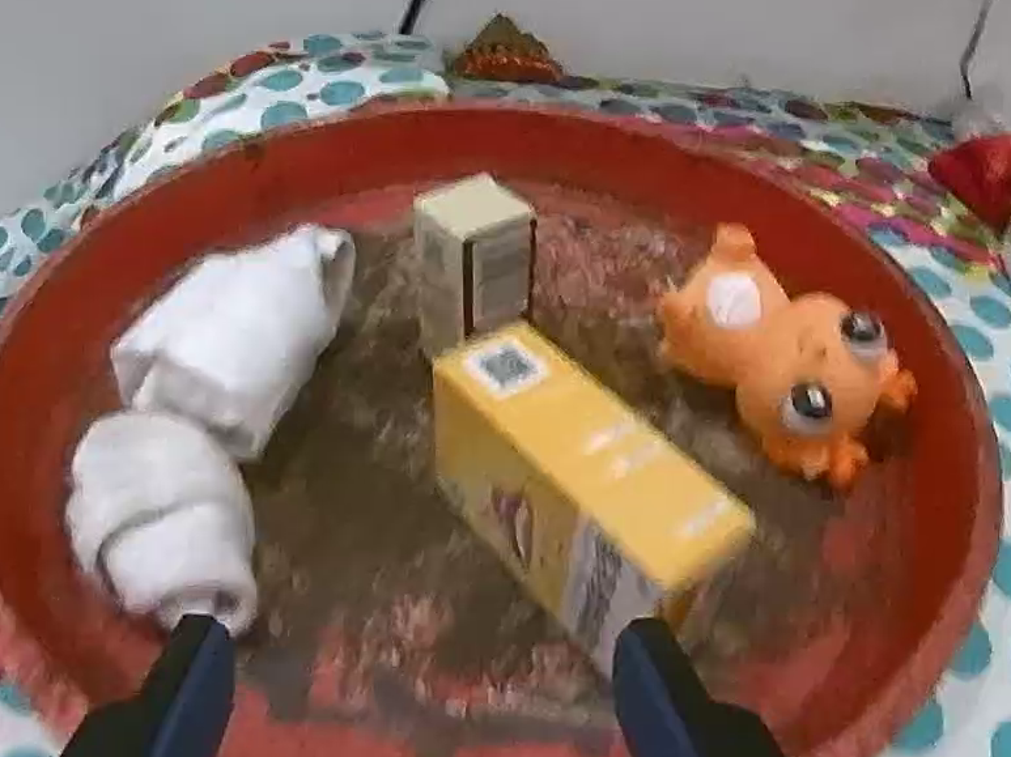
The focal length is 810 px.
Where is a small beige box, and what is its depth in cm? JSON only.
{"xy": [475, 256], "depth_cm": 23.2}
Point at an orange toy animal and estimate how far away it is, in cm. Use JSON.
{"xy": [794, 361], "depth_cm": 22.0}
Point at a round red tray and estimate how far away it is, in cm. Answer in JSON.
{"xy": [18, 426], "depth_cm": 24.0}
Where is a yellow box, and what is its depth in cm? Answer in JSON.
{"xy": [585, 487], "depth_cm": 17.3}
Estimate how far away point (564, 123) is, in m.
0.34
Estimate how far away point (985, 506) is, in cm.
17.7
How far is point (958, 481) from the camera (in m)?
0.20
